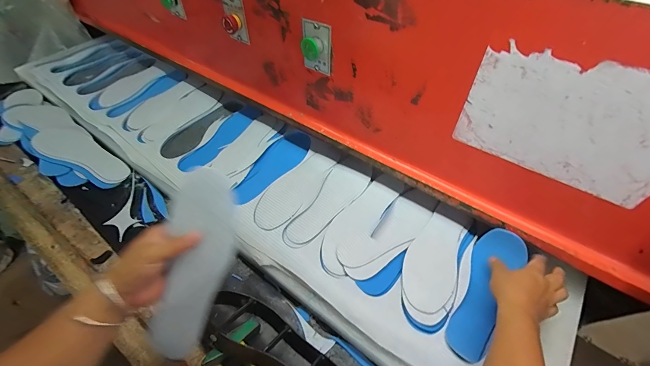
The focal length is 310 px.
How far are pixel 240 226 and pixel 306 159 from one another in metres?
0.218

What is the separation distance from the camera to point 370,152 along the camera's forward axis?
629mm

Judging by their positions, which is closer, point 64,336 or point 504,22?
point 64,336

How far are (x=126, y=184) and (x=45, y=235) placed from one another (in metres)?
0.183

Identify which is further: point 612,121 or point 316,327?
point 316,327

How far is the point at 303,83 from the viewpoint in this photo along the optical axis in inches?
25.52

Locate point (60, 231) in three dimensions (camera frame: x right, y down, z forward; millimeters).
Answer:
(-528, 96, 614)

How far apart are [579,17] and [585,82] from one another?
7.3cm

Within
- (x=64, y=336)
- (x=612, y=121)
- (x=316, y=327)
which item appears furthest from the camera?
(x=316, y=327)

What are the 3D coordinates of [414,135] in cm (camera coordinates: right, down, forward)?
(16.1, -8.6, 55.6)

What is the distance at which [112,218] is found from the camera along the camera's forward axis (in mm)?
640

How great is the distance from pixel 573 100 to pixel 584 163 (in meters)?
0.094

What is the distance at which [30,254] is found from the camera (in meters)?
1.355

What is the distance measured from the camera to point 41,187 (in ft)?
2.252

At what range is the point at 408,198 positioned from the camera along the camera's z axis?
0.640 m

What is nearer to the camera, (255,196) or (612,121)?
(612,121)

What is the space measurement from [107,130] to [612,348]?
114.2cm

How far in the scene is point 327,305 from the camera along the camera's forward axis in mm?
513

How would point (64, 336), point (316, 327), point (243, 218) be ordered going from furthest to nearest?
point (243, 218) → point (316, 327) → point (64, 336)

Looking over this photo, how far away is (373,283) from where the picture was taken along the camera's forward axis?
52.8 centimetres

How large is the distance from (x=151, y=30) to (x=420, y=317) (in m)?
1.042

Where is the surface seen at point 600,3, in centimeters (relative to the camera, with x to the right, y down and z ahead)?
(27.6, -18.0, 30.9)

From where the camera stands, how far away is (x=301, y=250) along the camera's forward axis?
567 millimetres
